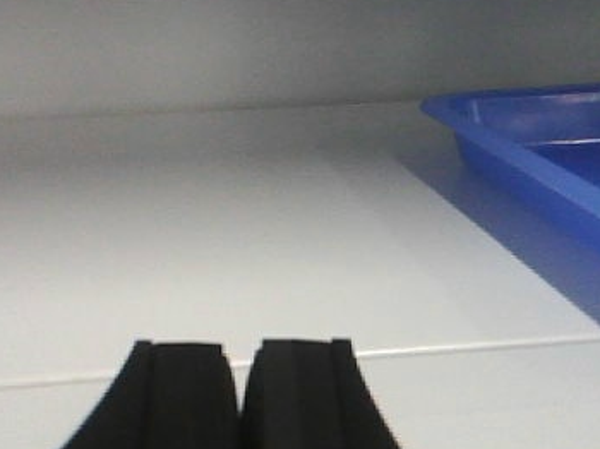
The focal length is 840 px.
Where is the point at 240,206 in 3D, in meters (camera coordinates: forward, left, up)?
(0.402, 0.028, 0.009)

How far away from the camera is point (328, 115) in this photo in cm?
55.8

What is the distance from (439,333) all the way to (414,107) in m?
0.34

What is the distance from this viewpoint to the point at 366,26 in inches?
22.88

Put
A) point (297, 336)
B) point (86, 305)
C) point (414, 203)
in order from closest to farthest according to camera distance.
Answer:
1. point (297, 336)
2. point (86, 305)
3. point (414, 203)

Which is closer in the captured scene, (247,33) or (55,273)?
(55,273)

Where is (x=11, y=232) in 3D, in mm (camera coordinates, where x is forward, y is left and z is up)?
(372, 129, -4)

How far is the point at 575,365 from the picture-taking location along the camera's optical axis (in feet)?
0.83

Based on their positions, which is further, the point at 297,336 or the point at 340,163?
the point at 340,163

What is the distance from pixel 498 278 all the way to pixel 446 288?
23mm

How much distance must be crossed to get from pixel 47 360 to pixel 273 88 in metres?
0.34

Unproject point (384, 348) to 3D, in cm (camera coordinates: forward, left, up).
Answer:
(26.3, -2.6, -3.8)

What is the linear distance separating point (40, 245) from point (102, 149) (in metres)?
0.15

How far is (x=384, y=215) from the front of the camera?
387mm

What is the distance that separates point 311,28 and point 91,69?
15.1 cm

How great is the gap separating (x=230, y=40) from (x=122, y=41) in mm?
73

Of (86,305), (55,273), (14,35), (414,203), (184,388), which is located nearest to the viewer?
(184,388)

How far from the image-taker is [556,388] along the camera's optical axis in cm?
24.3

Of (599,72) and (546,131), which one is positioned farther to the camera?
(599,72)

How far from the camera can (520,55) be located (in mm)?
615

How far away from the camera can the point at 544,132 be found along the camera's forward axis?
1.848 ft

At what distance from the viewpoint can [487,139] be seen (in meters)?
0.43

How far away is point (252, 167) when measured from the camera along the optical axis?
1.540ft
